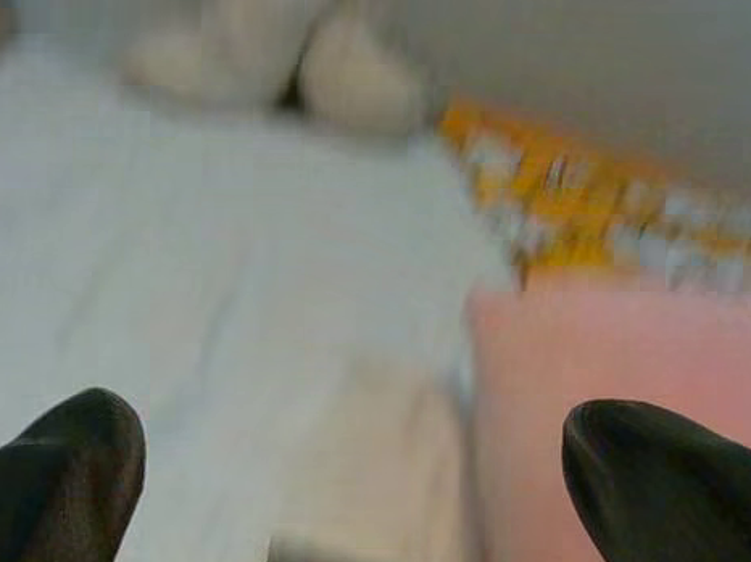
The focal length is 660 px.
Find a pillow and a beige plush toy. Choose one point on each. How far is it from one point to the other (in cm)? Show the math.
Pillow: at (732, 364), depth ≈ 28.3 cm
Beige plush toy: at (263, 37), depth ≈ 93.8 cm
Difference across the image ≈ 52.8 cm
Depth difference = 93.8 - 28.3 = 65.5 cm
Total distance = sqrt(difference across the image^2 + depth difference^2) = sqrt(52.8^2 + 65.5^2) = 84.1 cm
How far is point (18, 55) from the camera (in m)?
0.98
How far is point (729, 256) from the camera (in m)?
0.88
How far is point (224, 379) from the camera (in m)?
0.43
